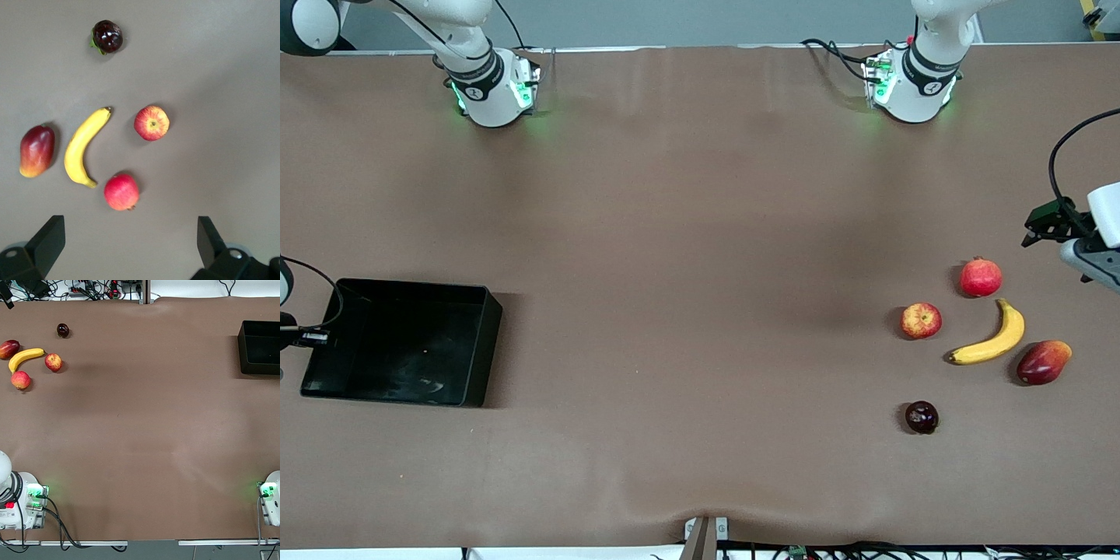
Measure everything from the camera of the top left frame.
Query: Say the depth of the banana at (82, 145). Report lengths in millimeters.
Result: 497 millimeters.
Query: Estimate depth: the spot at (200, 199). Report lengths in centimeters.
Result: 56.8 centimeters.
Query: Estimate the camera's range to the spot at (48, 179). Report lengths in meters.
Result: 0.542 meters.
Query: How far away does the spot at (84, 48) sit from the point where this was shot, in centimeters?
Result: 48.9 centimeters.
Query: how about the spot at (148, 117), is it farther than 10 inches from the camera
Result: Yes.
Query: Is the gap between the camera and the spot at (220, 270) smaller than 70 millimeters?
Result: No.
